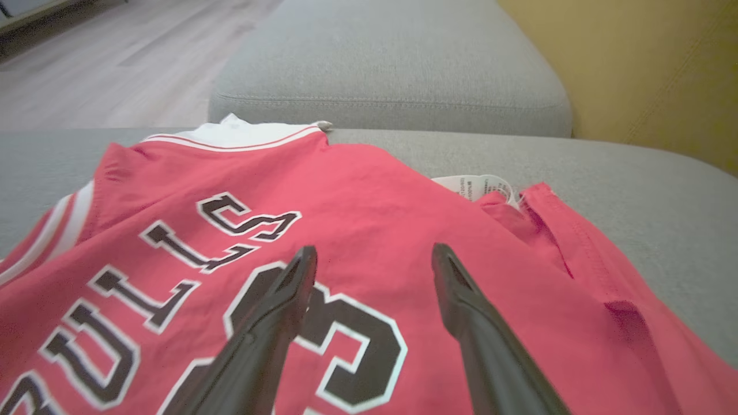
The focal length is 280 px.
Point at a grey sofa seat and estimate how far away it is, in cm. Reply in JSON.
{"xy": [424, 65], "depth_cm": 40.1}
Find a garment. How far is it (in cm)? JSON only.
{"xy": [145, 264], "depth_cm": 14.7}
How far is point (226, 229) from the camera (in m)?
0.167
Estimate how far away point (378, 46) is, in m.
0.425
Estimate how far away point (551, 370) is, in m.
0.122
